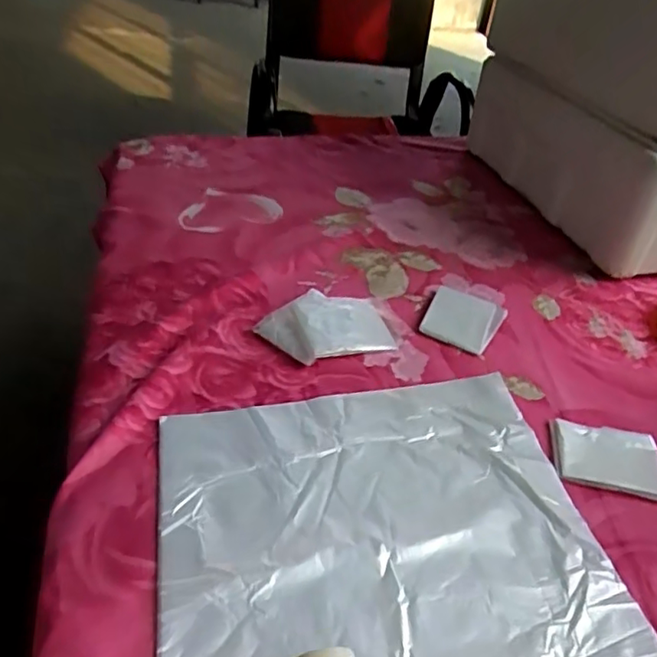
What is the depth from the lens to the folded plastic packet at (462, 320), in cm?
61.2
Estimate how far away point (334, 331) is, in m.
0.568
